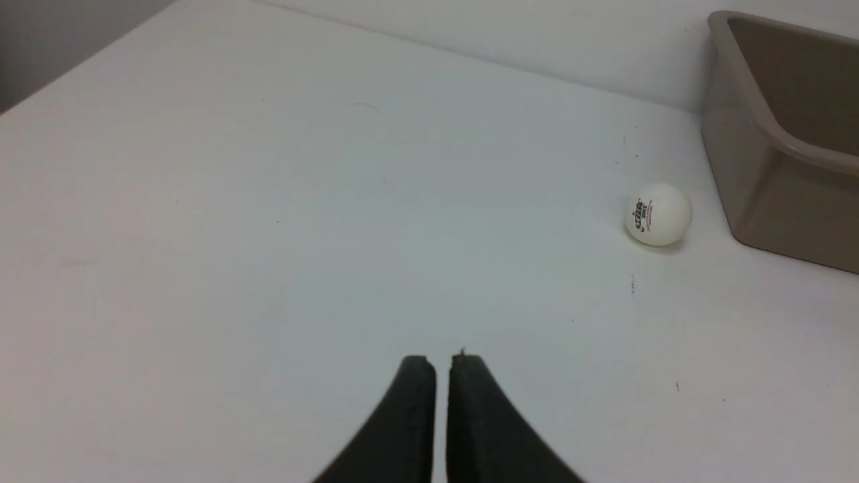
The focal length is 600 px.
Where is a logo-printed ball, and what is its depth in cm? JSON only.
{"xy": [658, 213], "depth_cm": 37.0}
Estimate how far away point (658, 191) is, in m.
0.37
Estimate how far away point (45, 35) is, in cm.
63.4
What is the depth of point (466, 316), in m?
0.32
